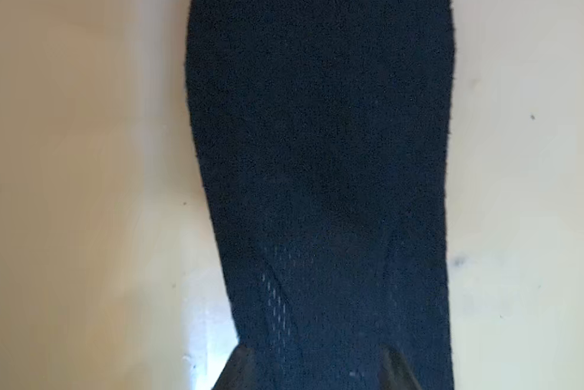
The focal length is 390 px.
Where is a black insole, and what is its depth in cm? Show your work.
Pixel: (322, 23)
Endpoints: (197, 151), (445, 148)
Apparent span = sqrt((445 - 197)^2 + (151 - 148)^2) = 248 px
Real span ≈ 7.4 cm
Depth = focal length * real span / apparent span = 390 * 7.4 / 248 = 11.6 cm
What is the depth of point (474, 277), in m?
0.134
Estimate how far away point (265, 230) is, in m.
0.113
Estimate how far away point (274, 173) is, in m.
0.110
